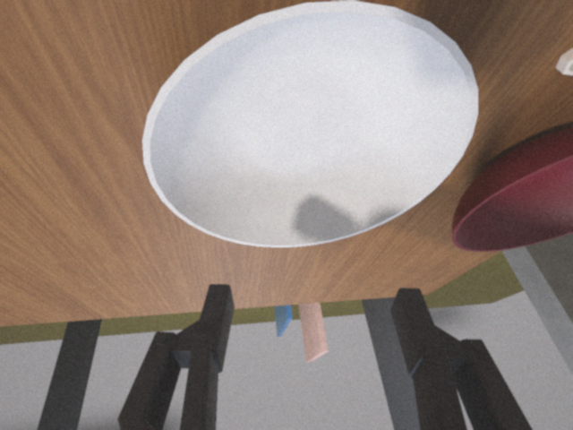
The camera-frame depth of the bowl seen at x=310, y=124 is 0.175 m.
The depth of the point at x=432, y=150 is 0.172 m.
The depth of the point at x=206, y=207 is 0.195 m.
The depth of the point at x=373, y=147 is 0.194 m.
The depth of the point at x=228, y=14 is 0.125 m.
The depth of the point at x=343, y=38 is 0.124 m.
